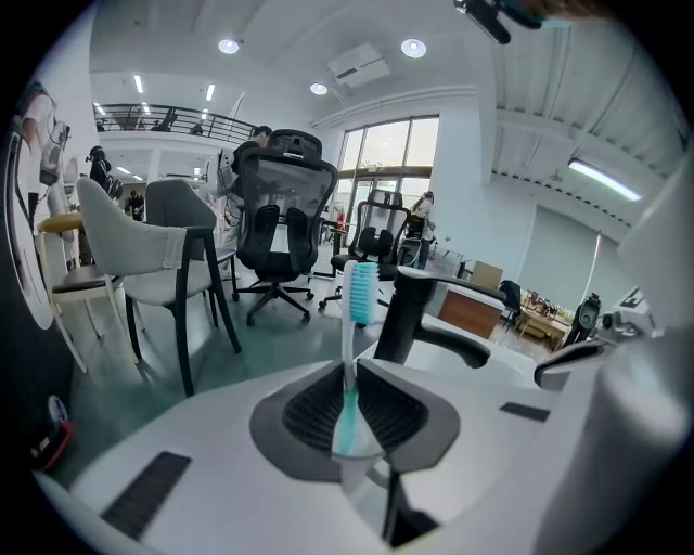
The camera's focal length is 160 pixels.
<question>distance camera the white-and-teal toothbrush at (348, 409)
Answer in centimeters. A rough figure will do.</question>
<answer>Its depth is about 10 cm.</answer>
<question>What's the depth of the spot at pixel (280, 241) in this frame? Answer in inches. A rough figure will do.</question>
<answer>33 in from the camera.</answer>
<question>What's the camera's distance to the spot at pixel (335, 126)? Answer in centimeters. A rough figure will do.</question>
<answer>Looks like 439 cm.</answer>
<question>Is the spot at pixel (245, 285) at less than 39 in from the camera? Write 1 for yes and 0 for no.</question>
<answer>0</answer>
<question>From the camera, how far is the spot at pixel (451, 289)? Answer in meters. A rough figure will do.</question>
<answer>Depth: 0.99 m.</answer>
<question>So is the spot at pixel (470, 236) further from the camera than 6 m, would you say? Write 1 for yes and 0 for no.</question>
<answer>0</answer>
